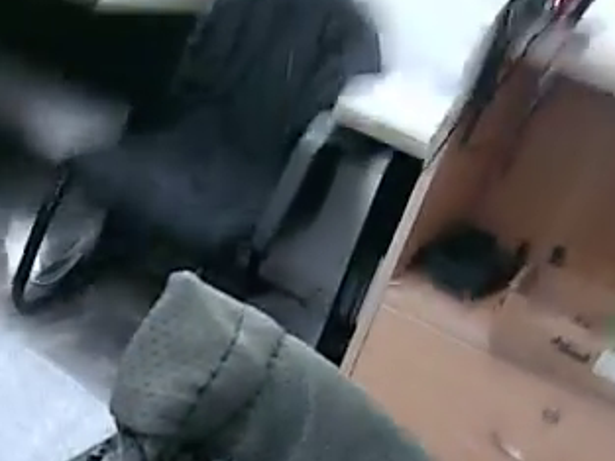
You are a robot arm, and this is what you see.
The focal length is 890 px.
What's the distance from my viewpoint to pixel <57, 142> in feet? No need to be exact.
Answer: 6 ft.
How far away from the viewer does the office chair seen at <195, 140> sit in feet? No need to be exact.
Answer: 6 ft.
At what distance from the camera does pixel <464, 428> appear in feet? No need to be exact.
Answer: 4 ft.
